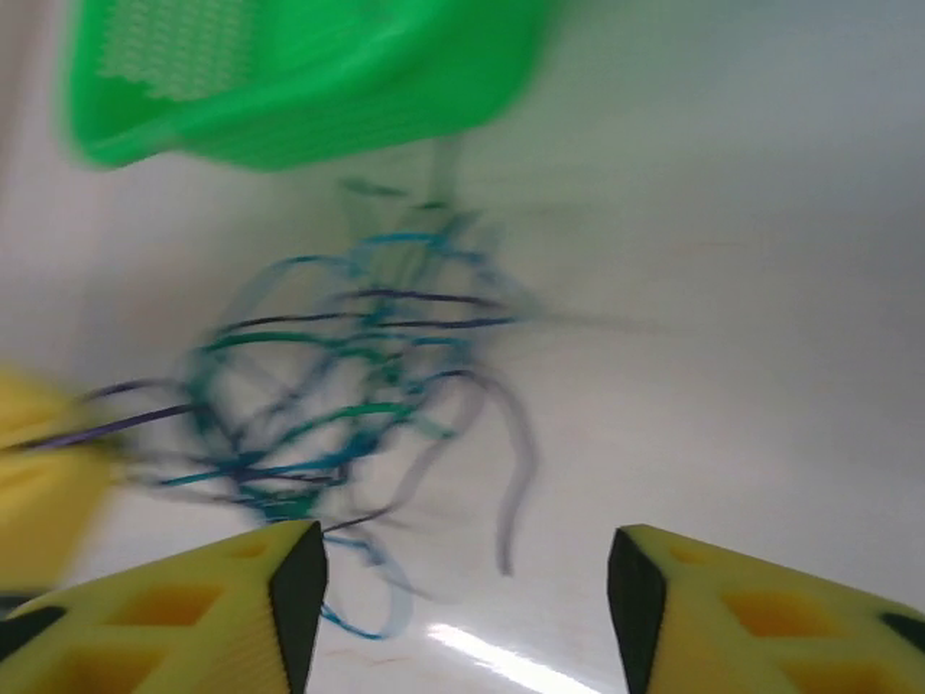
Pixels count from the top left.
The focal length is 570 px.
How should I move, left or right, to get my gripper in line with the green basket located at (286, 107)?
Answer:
left
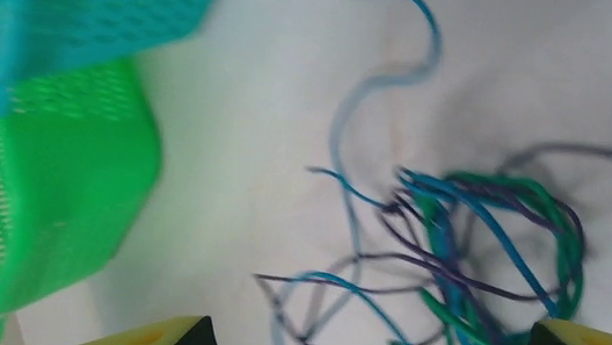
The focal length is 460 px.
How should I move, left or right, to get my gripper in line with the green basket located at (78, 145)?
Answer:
left
